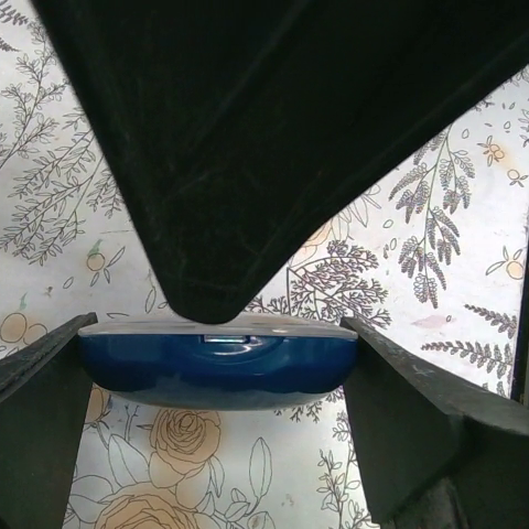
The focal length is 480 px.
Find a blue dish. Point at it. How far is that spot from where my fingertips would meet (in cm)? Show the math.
Where the fingertips would meet: at (216, 329), depth ≈ 14.9 cm
Blue dish: at (261, 363), depth ≈ 10.0 cm
Forward = object depth - fingertip depth = 10.0 - 14.9 = -4.9 cm
Right of the fingertips ≈ 1.0 cm
Down from the fingertips ≈ 0.1 cm
Straight-line distance = √(forward² + right² + down²) = √((-4.9)² + 1.0² + 0.1²) = 5.0 cm
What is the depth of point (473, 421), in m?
0.071
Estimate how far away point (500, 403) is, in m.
0.083
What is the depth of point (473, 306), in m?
0.200
